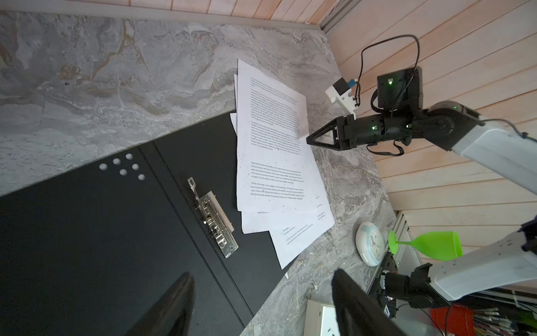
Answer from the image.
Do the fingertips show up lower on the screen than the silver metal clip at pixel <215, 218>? Yes.
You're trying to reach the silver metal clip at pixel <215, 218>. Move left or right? It's left for the silver metal clip at pixel <215, 218>.
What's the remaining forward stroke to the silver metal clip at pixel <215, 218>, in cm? Estimated 17.5 cm.
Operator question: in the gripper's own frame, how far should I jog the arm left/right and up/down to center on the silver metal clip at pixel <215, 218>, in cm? Aligning the claw with the silver metal clip at pixel <215, 218> in the tool frame takes 7.2 cm left and 10.6 cm down.
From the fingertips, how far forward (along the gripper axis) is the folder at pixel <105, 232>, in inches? 4.4 in in the pointing direction.
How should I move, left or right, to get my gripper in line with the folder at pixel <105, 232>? From what I can see, left.
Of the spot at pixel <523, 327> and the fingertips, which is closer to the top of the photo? The fingertips are closer to the top edge than the spot at pixel <523, 327>.
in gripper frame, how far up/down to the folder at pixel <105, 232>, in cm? The TCP, moving up or down in the gripper frame to center on the folder at pixel <105, 232>, needs to go 7.3 cm down.
